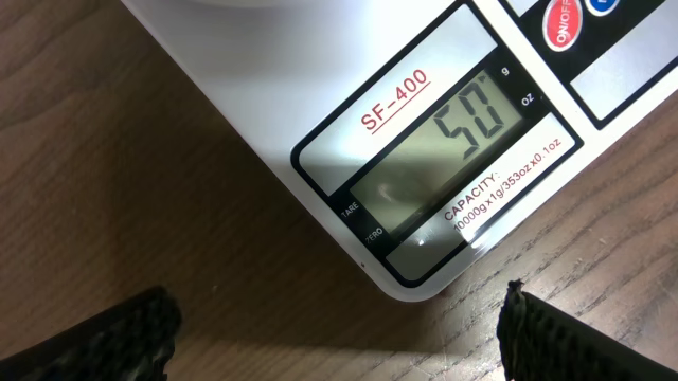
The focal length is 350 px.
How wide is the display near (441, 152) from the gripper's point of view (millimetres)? Approximately 20 millimetres.
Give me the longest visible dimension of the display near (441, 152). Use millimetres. I'd put the display near (441, 152) at 52 millimetres.
